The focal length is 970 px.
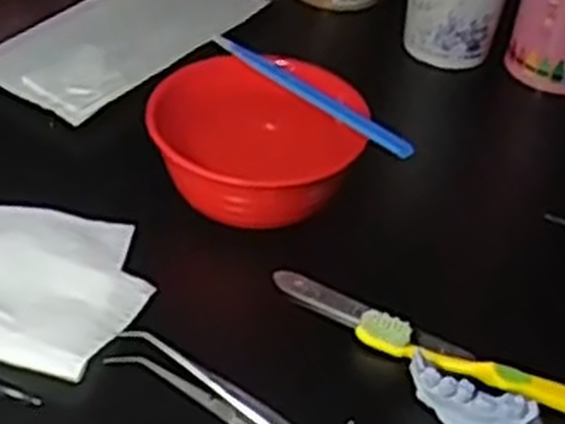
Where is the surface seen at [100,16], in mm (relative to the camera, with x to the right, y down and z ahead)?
(-117, -126, 619)

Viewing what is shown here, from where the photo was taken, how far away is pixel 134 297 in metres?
0.451

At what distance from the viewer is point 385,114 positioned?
0.685 m

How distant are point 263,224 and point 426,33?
0.214m

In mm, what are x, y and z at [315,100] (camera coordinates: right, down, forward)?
(17, -57, 492)

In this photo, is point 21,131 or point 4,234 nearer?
point 4,234

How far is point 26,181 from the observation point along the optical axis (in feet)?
1.679

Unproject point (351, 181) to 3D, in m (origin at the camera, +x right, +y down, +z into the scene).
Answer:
(0.049, -0.022, 0.696)

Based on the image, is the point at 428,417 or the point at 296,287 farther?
the point at 296,287

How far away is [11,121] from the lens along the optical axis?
1.837 feet

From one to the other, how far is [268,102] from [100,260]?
124 mm

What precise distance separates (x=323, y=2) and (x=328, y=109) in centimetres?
21.9

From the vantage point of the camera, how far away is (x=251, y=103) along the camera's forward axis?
518mm

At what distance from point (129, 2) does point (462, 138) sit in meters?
0.243

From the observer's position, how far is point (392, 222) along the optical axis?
69.2cm

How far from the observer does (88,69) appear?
0.576 m

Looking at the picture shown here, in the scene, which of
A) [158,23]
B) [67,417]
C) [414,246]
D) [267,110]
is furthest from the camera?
[414,246]

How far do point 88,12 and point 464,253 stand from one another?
11.84 inches

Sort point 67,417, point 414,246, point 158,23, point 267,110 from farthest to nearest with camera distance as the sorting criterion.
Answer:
point 414,246
point 158,23
point 267,110
point 67,417

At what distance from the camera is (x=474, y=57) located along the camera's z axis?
63.3 centimetres

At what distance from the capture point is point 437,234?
0.678m

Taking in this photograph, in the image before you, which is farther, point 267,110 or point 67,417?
point 267,110

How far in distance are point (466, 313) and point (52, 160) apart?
309 millimetres
